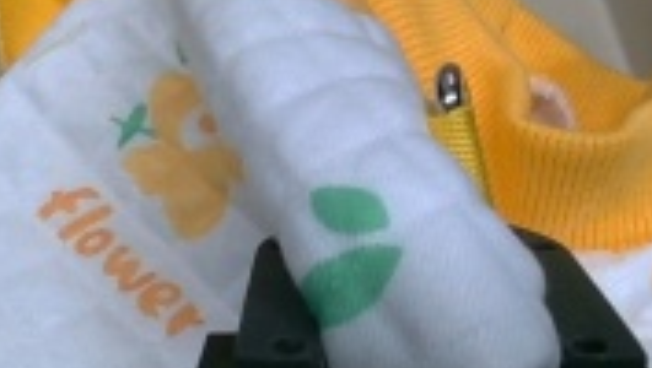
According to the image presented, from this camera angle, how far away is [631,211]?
12.6 cm

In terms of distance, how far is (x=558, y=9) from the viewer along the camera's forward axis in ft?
0.689

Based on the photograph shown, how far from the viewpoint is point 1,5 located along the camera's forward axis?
153 millimetres

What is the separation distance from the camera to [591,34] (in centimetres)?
20.8

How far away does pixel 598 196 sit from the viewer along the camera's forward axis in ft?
0.411

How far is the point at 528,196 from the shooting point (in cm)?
12.8

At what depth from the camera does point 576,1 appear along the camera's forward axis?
21.1 cm

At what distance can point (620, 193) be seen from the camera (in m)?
0.125

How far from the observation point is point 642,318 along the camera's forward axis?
125 mm
